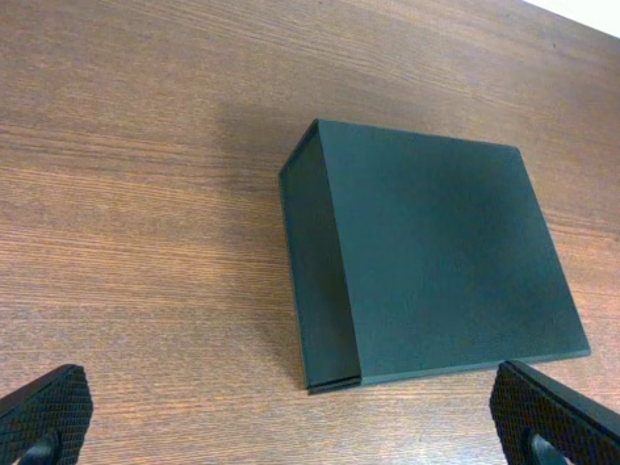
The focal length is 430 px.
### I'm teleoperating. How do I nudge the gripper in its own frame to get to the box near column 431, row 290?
9.1 centimetres right, 8.6 centimetres down and 16.7 centimetres forward

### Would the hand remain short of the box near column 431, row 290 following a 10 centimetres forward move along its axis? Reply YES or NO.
YES

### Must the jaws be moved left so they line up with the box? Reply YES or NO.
NO

